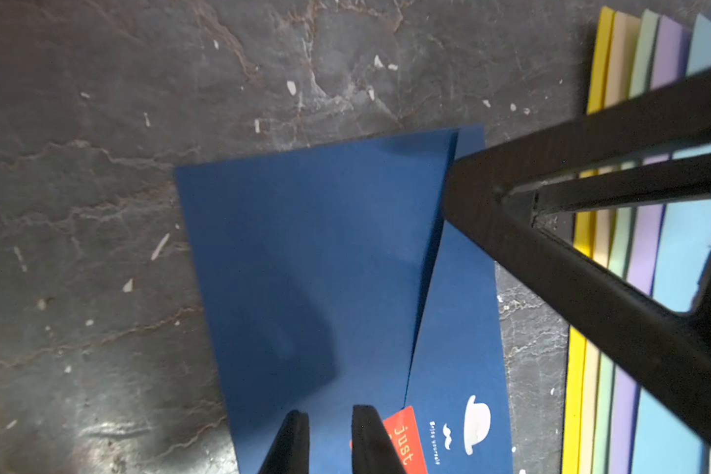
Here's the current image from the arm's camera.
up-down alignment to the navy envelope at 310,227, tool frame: up by 4.5 cm
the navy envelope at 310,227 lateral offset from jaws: left by 0.7 cm
